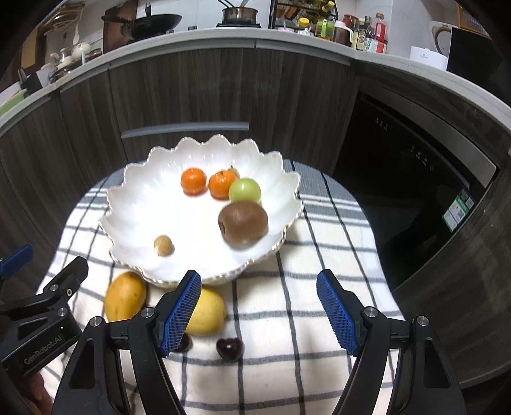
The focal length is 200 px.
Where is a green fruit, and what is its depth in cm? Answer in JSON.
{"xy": [244, 190], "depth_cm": 27.3}
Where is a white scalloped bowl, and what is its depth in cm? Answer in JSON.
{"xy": [140, 210], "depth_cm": 27.3}
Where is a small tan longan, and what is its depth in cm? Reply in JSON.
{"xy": [163, 245], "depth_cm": 22.9}
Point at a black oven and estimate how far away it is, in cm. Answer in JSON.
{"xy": [415, 178], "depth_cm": 36.7}
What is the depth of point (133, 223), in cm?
25.0
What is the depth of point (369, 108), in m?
0.513
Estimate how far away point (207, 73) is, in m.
0.540
